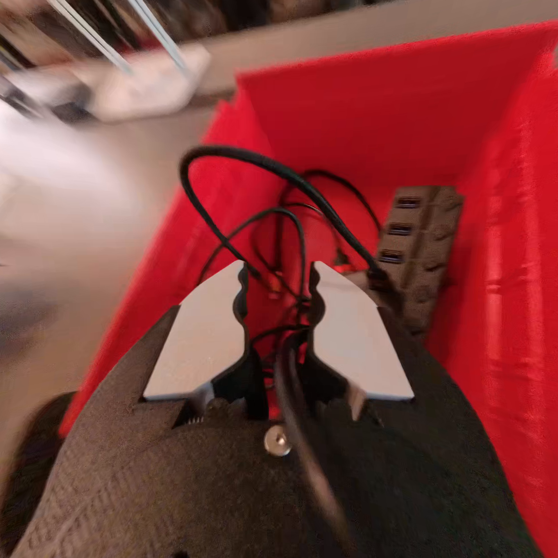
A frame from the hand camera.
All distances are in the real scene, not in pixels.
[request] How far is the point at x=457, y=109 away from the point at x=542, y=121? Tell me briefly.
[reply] Around 6.4 centimetres.
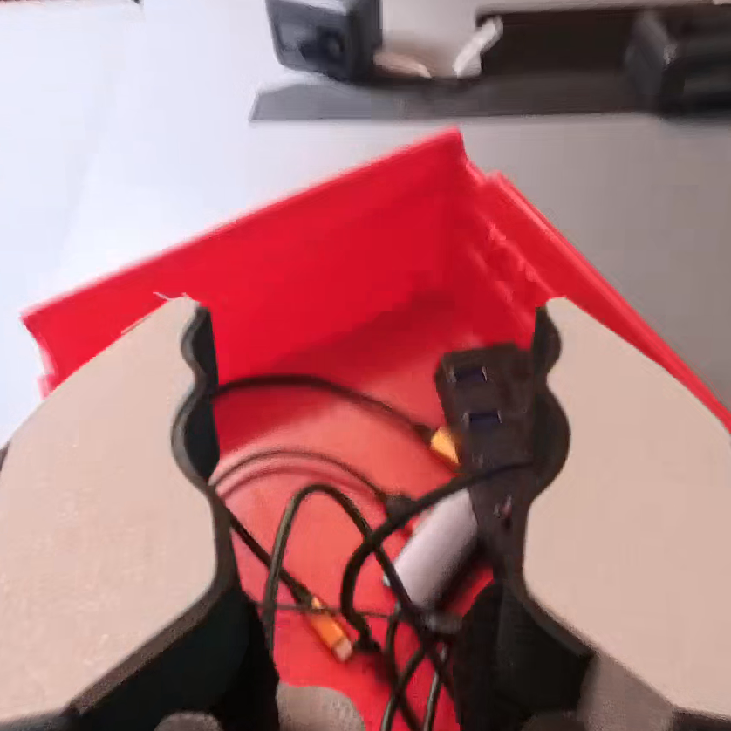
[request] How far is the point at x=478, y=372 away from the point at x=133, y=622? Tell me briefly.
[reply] Around 27.8 centimetres.
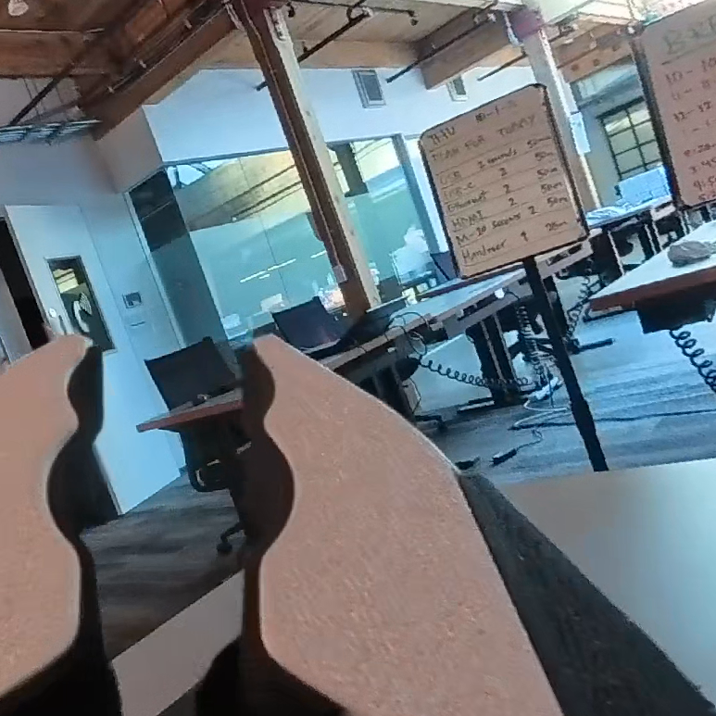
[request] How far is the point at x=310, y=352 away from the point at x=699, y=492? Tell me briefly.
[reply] Around 251.2 centimetres.
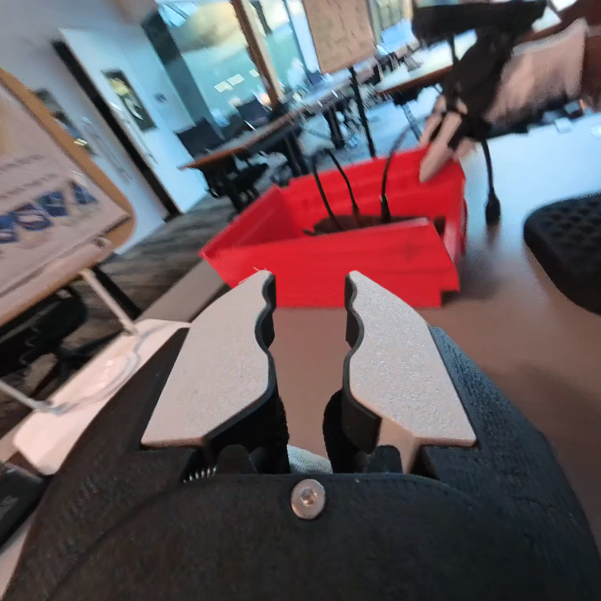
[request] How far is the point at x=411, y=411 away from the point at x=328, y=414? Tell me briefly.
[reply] Around 19.2 centimetres.
